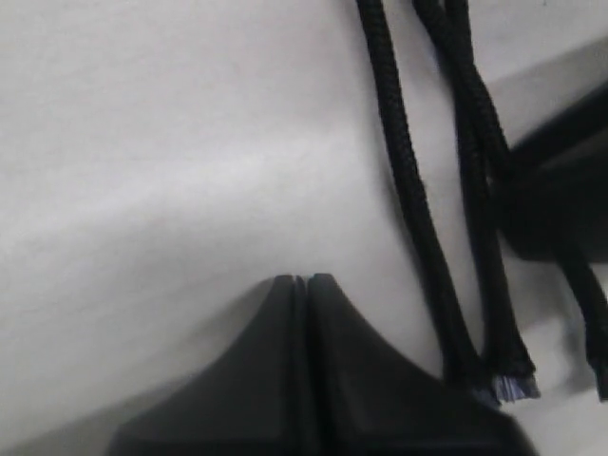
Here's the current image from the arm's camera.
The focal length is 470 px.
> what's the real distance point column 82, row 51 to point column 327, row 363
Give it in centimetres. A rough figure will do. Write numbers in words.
ten centimetres
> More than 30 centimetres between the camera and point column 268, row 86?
no
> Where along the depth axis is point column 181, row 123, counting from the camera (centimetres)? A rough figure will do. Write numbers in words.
twelve centimetres
